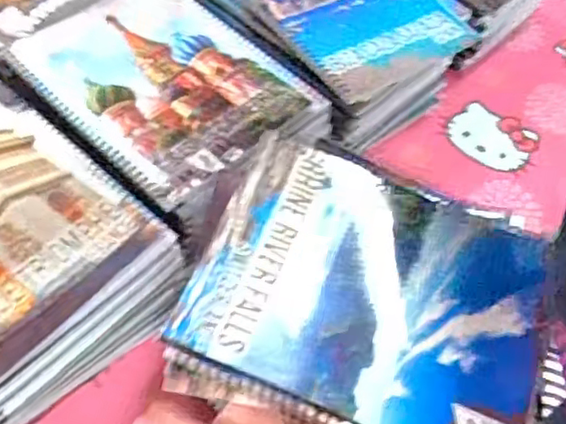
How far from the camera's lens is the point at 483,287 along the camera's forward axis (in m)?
0.381

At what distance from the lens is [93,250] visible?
1.298 ft

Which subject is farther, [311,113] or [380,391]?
[311,113]

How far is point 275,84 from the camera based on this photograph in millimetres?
498

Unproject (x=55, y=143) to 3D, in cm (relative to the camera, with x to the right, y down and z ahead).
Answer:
(-16.0, -4.8, 44.2)

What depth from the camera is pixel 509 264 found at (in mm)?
387

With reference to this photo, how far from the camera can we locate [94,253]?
1.294ft

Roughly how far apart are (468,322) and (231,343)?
0.137 metres

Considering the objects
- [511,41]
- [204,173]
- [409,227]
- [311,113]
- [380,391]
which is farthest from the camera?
[511,41]

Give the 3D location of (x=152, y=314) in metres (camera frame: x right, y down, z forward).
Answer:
(-0.091, 0.072, 0.438)

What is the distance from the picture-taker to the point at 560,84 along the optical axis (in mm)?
665

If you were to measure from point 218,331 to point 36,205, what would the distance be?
155 mm

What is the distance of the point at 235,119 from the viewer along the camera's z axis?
0.471 meters

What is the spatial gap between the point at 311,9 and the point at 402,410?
0.355 metres

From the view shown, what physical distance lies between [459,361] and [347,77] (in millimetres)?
248

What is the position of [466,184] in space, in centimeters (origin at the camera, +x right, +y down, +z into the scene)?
(16.2, -2.4, 57.5)

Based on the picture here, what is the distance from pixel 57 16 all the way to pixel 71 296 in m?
0.259

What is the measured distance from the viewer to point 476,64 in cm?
64.9

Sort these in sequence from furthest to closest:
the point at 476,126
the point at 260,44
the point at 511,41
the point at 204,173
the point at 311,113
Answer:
the point at 511,41 → the point at 476,126 → the point at 260,44 → the point at 311,113 → the point at 204,173

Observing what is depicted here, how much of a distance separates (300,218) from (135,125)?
0.153m

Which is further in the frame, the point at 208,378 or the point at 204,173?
the point at 204,173

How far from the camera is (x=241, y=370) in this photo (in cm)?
34.4
